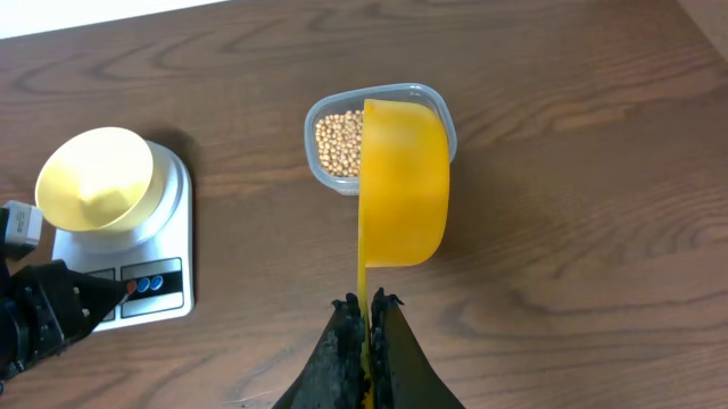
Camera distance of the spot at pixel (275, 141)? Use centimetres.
It's about 49 centimetres away.
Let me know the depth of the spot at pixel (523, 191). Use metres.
0.45 metres from the camera.
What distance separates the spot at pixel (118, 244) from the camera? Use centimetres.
Looks like 40 centimetres.
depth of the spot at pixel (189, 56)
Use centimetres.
It's 55 centimetres away.
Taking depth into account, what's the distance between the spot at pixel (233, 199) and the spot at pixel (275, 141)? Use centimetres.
About 9 centimetres.
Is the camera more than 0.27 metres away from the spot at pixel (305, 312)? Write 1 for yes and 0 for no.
1
